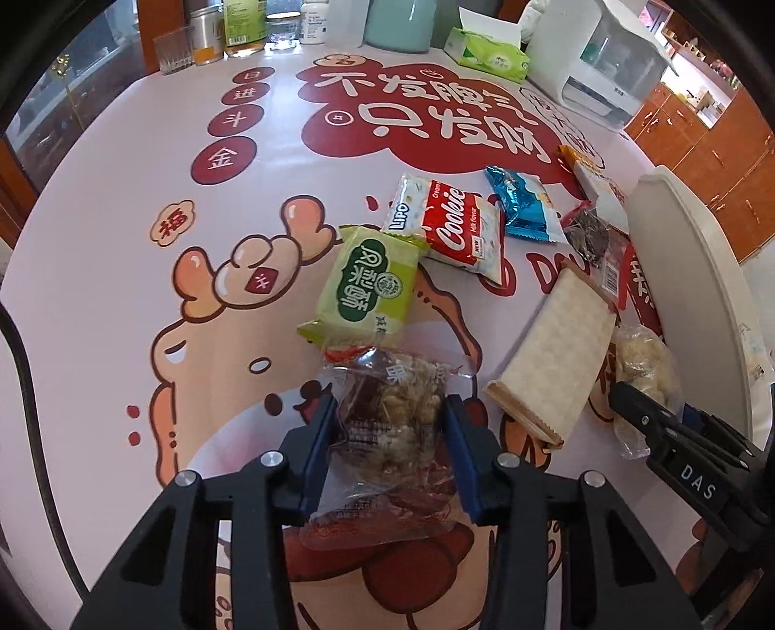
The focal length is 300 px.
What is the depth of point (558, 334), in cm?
14.9
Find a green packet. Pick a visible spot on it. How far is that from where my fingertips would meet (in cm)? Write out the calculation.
Where the fingertips would meet: pixel (385, 406), depth ~ 13.1 cm
Green packet: pixel (369, 285), depth ~ 13.5 cm
Forward = object depth - fingertip depth = 13.5 - 13.1 = 0.4 cm
Right of the fingertips ~ -0.7 cm
Down from the fingertips ~ -5.4 cm
Total distance = sqrt(forward**2 + right**2 + down**2) = sqrt(0.4**2 + (-0.7)**2 + (-5.4)**2) = 5.5 cm
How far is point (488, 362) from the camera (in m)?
0.150
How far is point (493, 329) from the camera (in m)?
0.157
